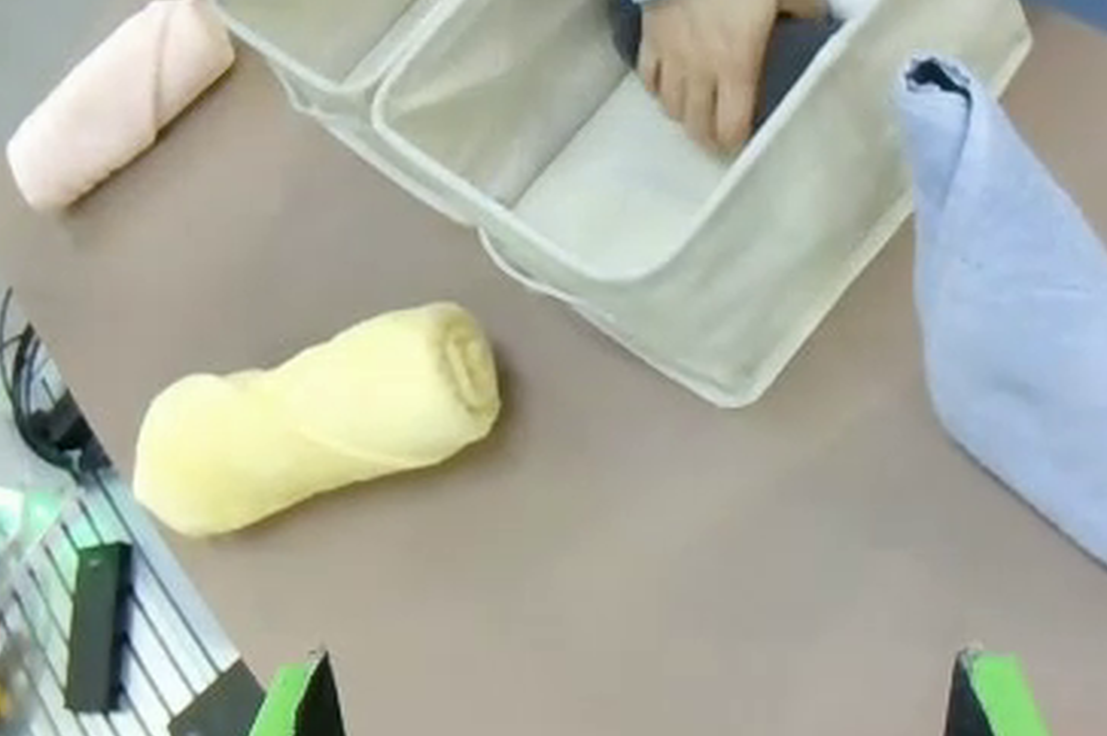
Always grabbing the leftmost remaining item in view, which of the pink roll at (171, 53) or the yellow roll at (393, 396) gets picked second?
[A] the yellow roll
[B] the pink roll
[A]
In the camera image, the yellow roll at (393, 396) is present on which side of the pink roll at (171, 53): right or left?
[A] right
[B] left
[A]
